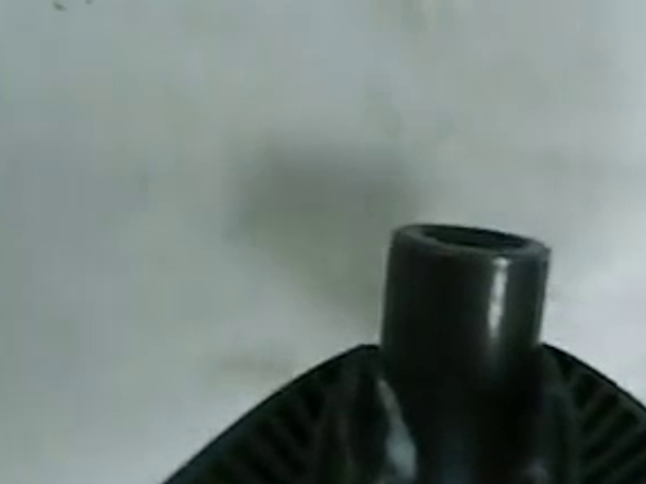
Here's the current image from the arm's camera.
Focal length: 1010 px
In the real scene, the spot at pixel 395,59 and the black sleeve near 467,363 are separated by 3.9 cm, point to point.
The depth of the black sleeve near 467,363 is 11.6 cm.
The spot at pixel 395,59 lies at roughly 12.6 cm from the camera.
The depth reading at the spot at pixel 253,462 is 10.8 cm.
